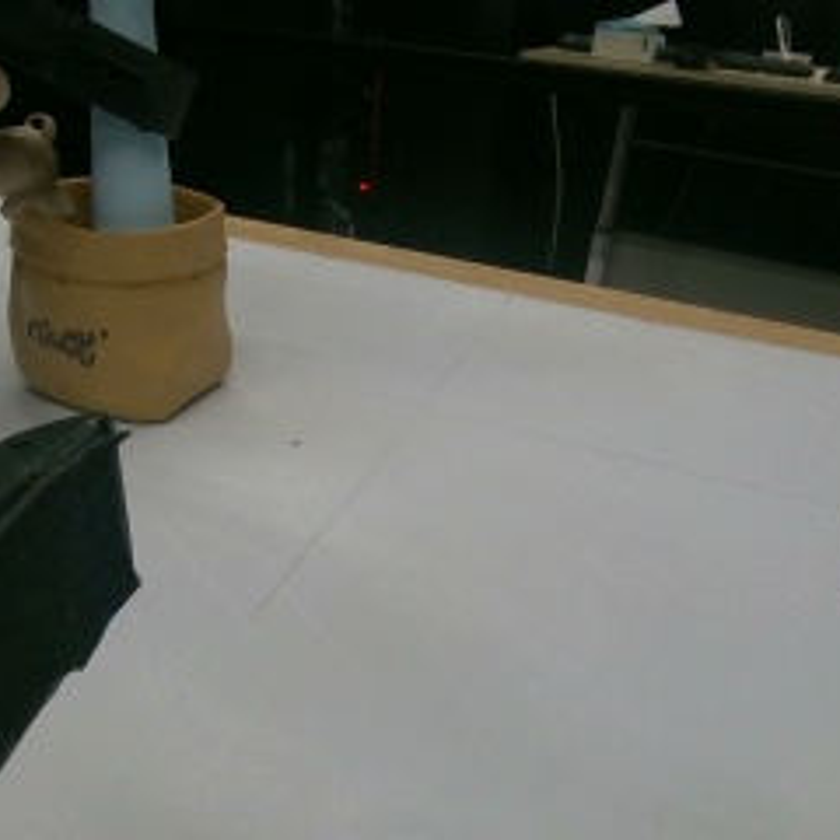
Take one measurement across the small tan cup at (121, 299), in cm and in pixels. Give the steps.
Actual size ~ 7.6 cm
Opposite edges: (12, 299), (222, 299)
Apparent size = 222 - 12 = 210 px
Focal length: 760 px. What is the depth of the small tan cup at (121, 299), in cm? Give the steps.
Distance from the camera = focal length * actual size / apparent size = 760 * 7.6 / 210 = 27.5 cm
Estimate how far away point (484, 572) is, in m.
0.237
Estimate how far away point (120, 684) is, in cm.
19.0
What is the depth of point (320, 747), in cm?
17.9
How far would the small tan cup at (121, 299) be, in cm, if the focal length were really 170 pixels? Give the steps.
Distance from the camera = focal length * actual size / apparent size = 170 * 7.6 / 210 = 6.2 cm
